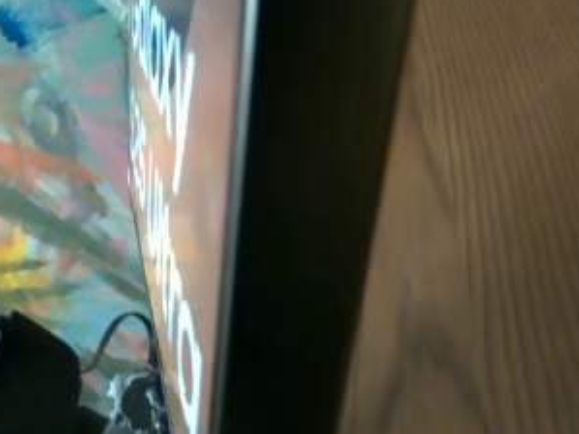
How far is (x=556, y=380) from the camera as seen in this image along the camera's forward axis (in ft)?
0.99

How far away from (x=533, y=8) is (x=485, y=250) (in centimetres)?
20.3

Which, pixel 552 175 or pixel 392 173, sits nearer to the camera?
pixel 552 175

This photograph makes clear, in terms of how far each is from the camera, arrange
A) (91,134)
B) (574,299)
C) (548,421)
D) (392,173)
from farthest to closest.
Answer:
1. (91,134)
2. (392,173)
3. (574,299)
4. (548,421)

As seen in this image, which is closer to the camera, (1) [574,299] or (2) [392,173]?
(1) [574,299]

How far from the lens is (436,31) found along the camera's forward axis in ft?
1.80

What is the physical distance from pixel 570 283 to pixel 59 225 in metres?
0.97

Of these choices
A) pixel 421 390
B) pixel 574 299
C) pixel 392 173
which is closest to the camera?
pixel 574 299

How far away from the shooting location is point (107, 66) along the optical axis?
2.879 feet

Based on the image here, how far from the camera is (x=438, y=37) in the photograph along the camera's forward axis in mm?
541

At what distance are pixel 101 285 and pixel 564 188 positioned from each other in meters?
1.02

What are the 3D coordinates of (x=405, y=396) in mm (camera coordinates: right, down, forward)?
(58, 93, 352)

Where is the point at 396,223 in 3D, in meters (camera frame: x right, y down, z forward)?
(0.068, 0.004, 0.439)

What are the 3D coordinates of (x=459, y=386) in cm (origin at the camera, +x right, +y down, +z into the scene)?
(8.1, 8.2, 33.3)

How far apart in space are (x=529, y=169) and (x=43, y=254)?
1012mm

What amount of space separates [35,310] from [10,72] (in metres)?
0.61

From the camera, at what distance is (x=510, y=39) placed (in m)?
0.47

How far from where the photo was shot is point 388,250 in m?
0.43

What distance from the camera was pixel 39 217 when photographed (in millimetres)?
1113

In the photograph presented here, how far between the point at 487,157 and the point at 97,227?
0.84 m

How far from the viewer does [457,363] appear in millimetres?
341

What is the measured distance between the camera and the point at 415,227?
16.65 inches

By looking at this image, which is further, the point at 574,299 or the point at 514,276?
the point at 514,276
